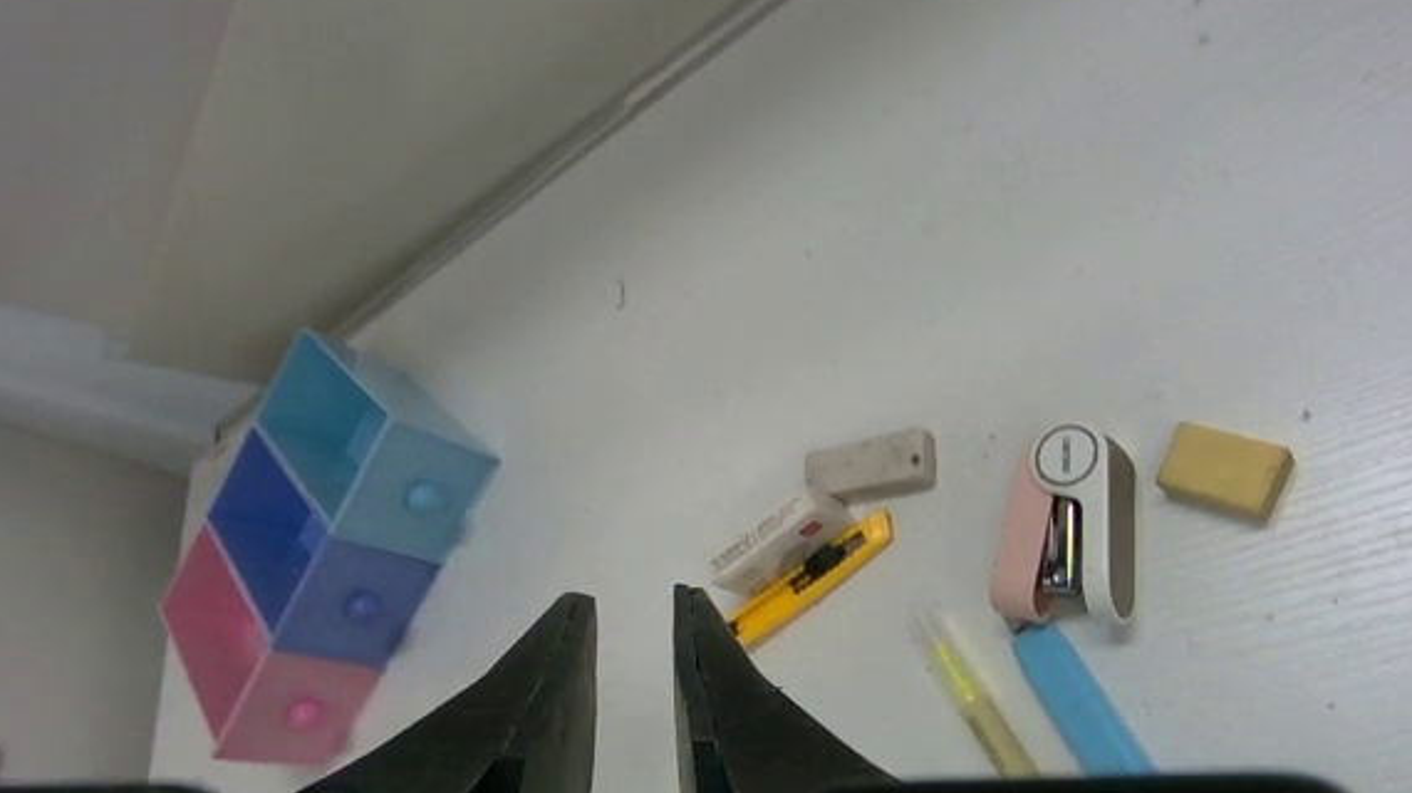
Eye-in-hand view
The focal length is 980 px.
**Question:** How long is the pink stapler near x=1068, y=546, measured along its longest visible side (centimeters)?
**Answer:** 5.6 cm.

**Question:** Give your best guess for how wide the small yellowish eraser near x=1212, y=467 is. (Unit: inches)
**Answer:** 0.9 in.

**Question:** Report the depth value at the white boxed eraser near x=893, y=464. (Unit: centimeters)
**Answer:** 38.0 cm.

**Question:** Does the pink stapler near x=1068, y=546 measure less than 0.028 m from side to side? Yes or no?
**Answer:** No.

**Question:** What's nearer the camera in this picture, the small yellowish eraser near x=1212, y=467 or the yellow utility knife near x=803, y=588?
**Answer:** The small yellowish eraser.

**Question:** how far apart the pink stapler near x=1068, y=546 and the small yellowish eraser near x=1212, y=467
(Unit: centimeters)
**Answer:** 4.9 cm.

